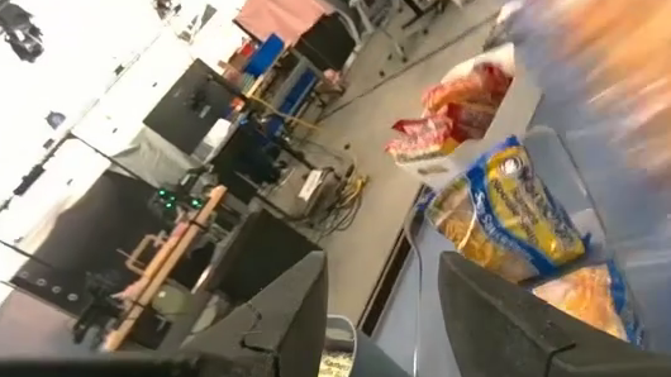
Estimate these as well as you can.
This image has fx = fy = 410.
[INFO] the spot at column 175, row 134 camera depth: 10.0 feet
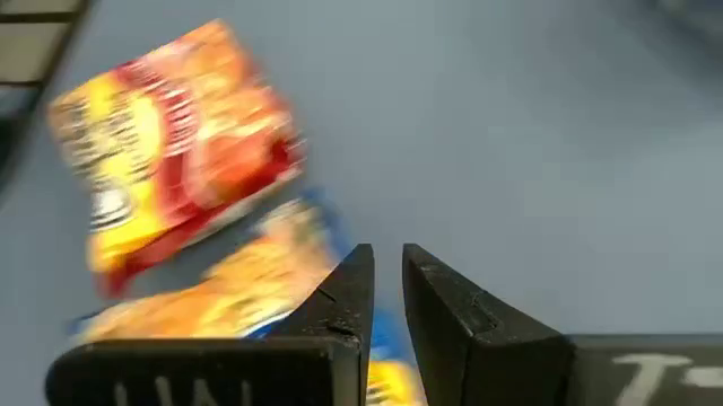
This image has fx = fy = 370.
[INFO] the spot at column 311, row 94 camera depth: 0.7 feet
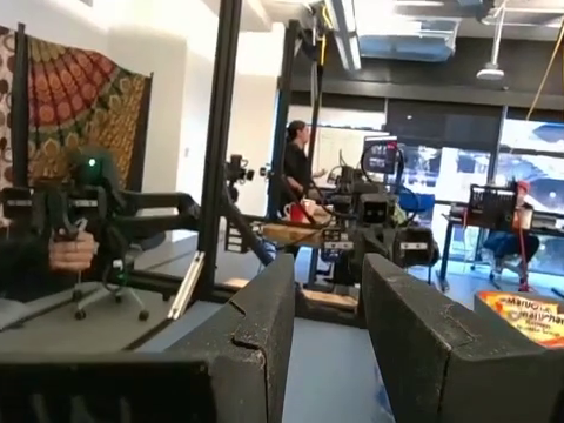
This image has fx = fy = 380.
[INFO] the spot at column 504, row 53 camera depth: 12.4 feet
